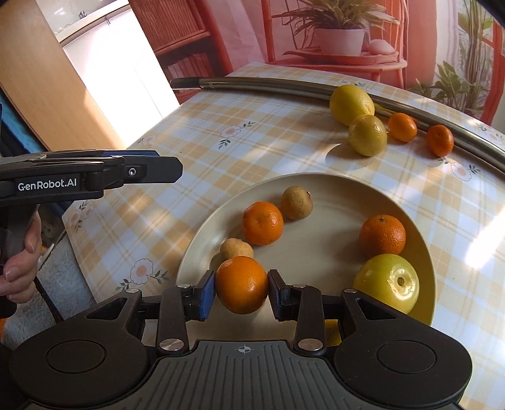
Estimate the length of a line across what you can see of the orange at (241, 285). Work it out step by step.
Actual size: about 3.4 cm
Edge pixels: (241, 256), (241, 314)
Size in pixels = 314 - 256 = 58 px
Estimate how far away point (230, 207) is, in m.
0.211
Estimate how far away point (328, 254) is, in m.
0.182
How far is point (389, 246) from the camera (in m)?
0.141
